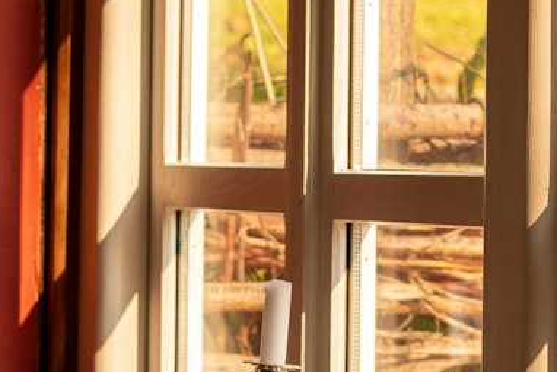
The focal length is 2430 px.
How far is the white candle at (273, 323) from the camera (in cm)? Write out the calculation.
Edges: (278, 279), (272, 367)
True size ≈ 9.5 cm
Apparent size = √((278 - 272)² + (367 - 279)²) = 88 px
Depth = focal length × true size / apparent size = 2430 × 9.5 / 88 = 262.3 cm
